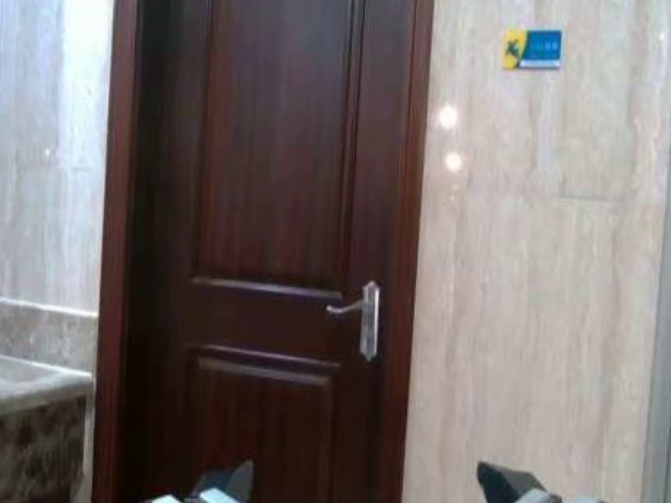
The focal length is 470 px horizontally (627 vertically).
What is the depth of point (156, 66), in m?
1.28
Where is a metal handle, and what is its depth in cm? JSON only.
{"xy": [368, 304], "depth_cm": 119.3}
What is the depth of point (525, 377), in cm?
104.7
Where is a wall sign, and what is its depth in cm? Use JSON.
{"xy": [528, 47], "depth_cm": 104.5}
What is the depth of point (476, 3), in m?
1.06
